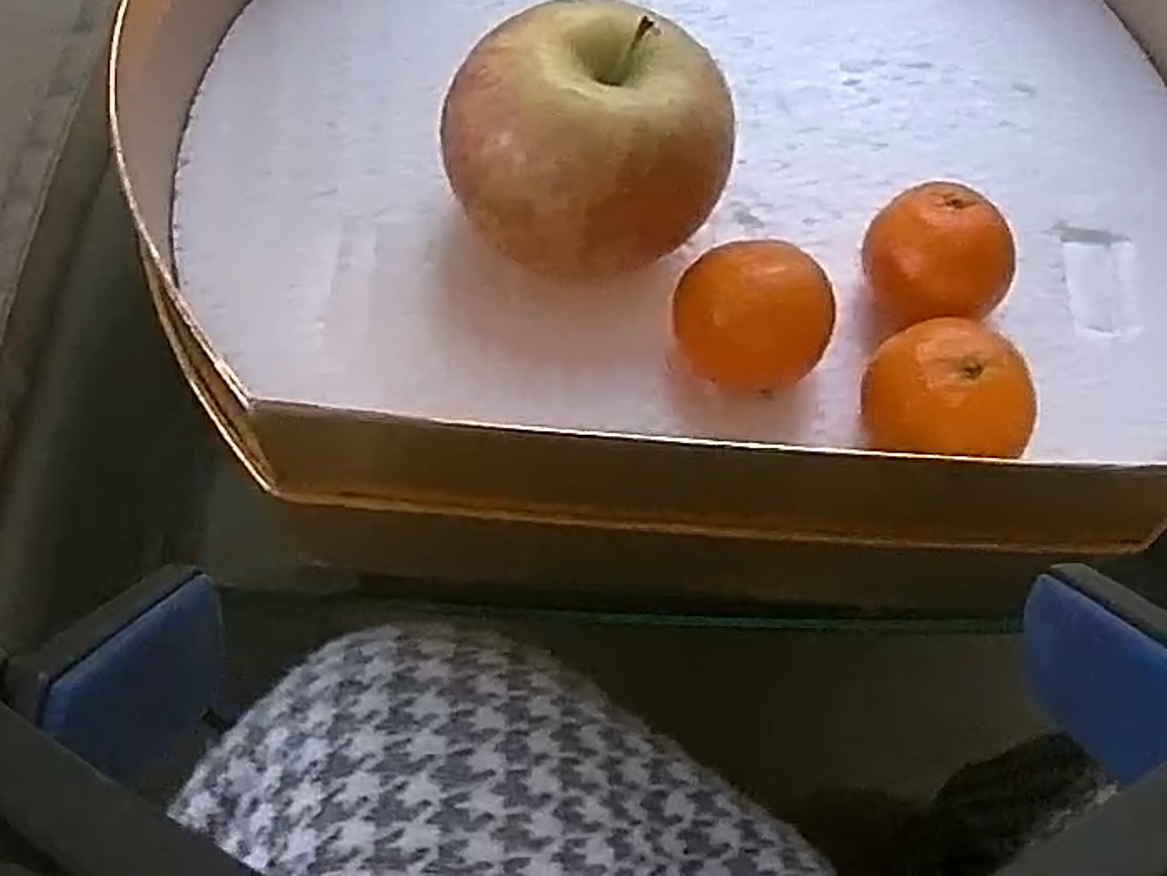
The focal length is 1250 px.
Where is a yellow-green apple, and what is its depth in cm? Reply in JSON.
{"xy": [583, 127], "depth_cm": 34.4}
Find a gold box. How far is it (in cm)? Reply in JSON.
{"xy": [536, 510], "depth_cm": 30.4}
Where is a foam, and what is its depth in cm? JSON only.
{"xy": [888, 29], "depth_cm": 46.1}
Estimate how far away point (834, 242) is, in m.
0.40
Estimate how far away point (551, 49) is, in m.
0.35
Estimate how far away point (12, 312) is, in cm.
38.3
